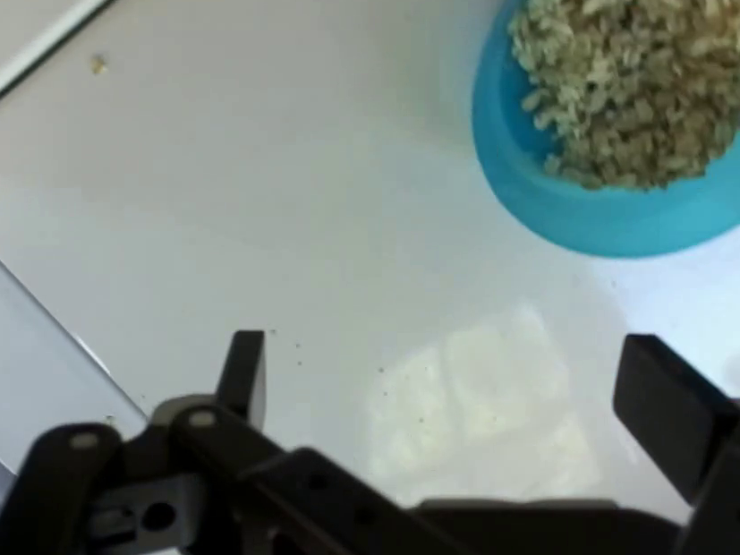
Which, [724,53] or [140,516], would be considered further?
[724,53]

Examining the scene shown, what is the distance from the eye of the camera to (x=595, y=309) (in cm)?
31.1

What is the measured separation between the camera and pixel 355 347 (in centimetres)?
31.8

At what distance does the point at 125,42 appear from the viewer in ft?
0.874

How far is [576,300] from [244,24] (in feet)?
0.621

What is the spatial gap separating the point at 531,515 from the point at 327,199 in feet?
0.682

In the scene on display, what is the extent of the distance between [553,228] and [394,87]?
0.287ft

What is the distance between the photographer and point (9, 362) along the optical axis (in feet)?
1.060

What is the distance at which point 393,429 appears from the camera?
33.8 centimetres

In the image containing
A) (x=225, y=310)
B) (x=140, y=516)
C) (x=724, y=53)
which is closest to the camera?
(x=140, y=516)

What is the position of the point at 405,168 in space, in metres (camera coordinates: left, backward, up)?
(-0.015, -0.285, 0.047)

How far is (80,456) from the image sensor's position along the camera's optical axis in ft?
0.325

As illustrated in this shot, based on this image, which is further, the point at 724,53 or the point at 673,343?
the point at 673,343

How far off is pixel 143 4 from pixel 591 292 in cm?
23.0

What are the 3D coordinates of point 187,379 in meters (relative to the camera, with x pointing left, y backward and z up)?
(0.092, -0.324, -0.051)

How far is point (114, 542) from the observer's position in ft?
0.348

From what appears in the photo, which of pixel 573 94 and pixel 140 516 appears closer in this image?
pixel 140 516

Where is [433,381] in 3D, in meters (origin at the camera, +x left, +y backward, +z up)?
(-0.031, -0.326, -0.051)

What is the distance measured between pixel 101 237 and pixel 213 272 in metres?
0.055

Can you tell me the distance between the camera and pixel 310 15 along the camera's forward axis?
0.264 meters

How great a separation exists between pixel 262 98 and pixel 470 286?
125 millimetres

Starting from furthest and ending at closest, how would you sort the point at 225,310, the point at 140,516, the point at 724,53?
the point at 225,310
the point at 724,53
the point at 140,516

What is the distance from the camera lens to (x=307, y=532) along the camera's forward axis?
0.082 meters
